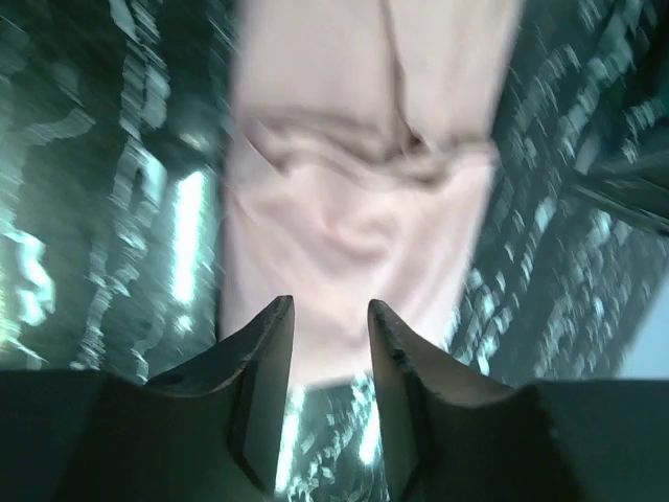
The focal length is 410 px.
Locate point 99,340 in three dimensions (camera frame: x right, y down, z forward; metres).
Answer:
(-0.144, 0.052, 0.246)

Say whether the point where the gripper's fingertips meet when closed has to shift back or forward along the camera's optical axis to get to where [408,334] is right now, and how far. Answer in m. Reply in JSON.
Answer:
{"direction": "back", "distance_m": 0.042}

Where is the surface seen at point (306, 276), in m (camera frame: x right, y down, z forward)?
(-0.019, 0.014, 0.267)

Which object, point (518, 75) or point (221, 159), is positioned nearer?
point (221, 159)

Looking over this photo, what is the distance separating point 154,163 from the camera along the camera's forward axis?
222 mm

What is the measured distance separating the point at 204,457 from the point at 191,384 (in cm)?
1.4

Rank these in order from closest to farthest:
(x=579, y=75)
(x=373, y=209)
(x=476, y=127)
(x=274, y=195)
(x=274, y=195) < (x=373, y=209) < (x=476, y=127) < (x=579, y=75)

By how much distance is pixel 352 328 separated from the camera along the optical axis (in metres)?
0.31

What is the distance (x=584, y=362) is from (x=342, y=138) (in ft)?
1.86

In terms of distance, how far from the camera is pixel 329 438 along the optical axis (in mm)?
388

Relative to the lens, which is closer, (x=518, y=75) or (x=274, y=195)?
(x=274, y=195)

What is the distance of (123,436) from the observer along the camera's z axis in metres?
0.04

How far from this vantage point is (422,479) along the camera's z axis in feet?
0.23

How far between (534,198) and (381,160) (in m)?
0.21

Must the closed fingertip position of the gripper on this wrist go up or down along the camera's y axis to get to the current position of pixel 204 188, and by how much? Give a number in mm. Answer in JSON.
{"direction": "up", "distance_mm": 58}

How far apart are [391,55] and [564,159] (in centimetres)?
24.2

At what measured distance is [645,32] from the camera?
380mm

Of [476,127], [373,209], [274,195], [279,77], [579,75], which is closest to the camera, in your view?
[279,77]

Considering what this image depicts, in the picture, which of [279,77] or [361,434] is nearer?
[279,77]

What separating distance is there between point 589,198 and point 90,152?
317mm

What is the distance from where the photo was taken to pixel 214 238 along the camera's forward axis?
255 mm

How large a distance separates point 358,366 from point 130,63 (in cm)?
25.3

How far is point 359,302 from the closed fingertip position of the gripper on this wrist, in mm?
155

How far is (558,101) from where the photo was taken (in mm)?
359

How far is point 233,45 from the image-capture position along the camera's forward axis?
8.58 inches

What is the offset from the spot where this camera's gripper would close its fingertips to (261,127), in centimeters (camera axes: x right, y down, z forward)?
(-4.1, -9.3, 8.5)

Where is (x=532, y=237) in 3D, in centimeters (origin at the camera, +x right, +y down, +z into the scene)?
(20.3, -1.7, 41.9)
